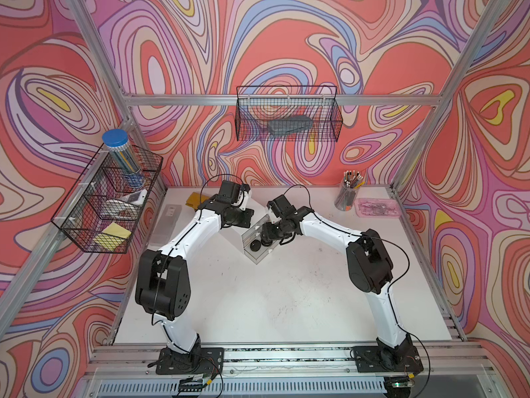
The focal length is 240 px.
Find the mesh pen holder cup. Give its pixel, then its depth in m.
(346, 197), 1.084 m
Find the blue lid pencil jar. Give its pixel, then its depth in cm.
(117, 141), 71.1 cm
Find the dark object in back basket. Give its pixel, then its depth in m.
(297, 122), 0.892 m
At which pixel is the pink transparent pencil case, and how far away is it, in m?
(365, 207), 1.133 m
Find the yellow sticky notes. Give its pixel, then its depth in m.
(113, 235), 0.639 m
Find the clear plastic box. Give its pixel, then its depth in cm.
(171, 212), 109.0 cm
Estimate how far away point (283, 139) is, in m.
1.076
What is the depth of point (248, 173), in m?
1.197
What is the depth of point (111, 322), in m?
0.855
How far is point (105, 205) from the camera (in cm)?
71.8
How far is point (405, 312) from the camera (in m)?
0.627
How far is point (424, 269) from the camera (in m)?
0.964
